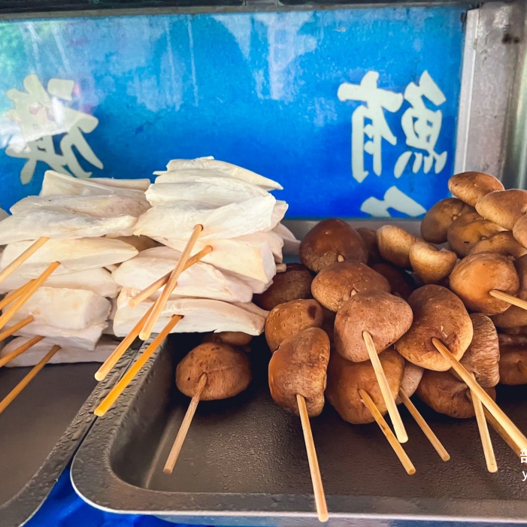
Prompt: In this picture, how far from the camera is the wooden skewer stick seen at x=313, y=462 (mm)?
Response: 294 millimeters.

